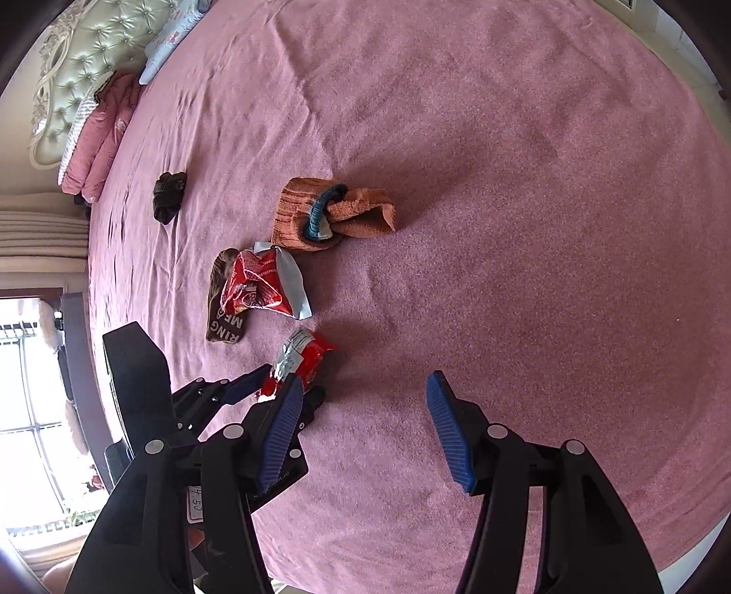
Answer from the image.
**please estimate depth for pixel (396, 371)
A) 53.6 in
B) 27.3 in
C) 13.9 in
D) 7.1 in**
D

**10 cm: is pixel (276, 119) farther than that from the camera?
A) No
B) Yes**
B

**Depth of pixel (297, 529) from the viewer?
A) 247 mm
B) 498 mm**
A

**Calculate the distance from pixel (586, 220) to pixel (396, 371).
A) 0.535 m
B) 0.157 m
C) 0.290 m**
B

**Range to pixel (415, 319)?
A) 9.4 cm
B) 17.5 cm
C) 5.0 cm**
B

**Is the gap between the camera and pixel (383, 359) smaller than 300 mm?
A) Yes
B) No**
A

